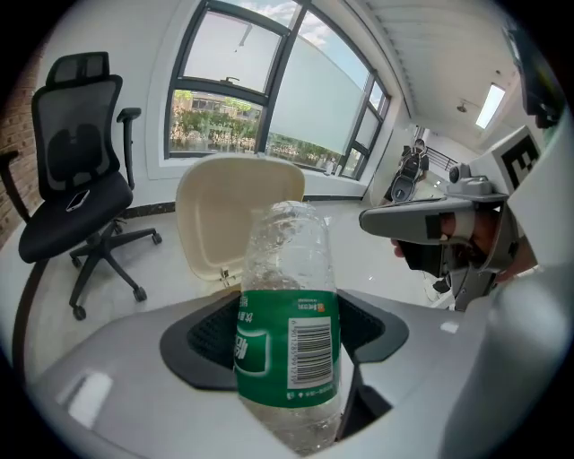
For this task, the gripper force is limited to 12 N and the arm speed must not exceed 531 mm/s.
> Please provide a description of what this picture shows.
A crumpled transparent bottle with a green label is held in front of the camera by a gripper, with an open beige lid behind it, a black office chair to the left and large windows in the background.
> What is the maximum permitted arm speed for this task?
The arm speed must not exceed 531 mm/s.
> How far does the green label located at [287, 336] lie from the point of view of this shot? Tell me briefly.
About 0.05m from the camera.
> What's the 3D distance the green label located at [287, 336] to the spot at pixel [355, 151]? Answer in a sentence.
The distance is about 3.12m.
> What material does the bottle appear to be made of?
Clear plastic
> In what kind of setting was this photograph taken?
An indoor room with large windows
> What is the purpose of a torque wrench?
A torque wrench is used to tighten a fastener to a specified torque.
